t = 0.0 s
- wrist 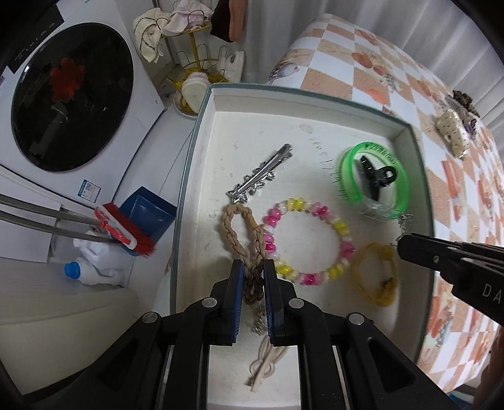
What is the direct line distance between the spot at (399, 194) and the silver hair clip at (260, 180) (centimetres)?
Approx. 14.0 centimeters
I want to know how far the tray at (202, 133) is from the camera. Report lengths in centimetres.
Approx. 14.3 centimeters
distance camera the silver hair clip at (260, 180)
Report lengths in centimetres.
Approx. 15.4 centimeters
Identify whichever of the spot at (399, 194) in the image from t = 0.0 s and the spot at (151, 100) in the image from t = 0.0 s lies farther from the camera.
The spot at (151, 100) in the image from t = 0.0 s
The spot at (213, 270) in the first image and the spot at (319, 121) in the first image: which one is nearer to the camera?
The spot at (213, 270) in the first image
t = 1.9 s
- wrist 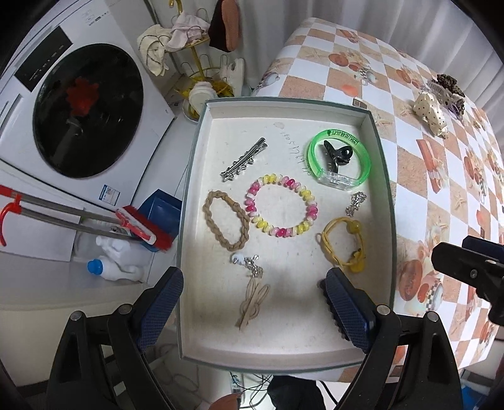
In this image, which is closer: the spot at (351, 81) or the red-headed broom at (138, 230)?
The spot at (351, 81)
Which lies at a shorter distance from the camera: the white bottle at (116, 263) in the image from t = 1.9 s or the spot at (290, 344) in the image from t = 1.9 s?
The spot at (290, 344) in the image from t = 1.9 s
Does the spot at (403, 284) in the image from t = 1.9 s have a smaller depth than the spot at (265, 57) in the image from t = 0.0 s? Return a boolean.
True
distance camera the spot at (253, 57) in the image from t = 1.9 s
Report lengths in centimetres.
Approx. 70.6 centimeters
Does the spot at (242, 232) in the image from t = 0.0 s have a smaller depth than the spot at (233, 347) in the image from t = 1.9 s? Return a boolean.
True
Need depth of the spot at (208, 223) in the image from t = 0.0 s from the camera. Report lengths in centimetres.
Approx. 14.8 centimeters
